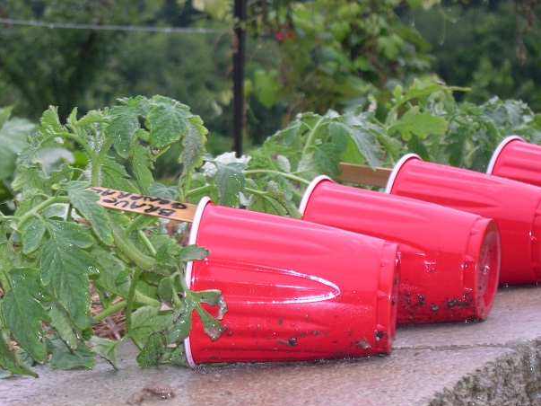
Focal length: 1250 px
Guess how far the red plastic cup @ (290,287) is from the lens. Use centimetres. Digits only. 69.8
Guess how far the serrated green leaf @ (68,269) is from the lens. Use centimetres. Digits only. 67.7
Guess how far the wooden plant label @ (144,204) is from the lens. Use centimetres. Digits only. 72.0
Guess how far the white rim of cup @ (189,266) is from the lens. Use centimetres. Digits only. 70.1
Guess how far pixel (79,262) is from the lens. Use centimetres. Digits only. 67.8
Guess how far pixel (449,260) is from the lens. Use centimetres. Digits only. 74.4
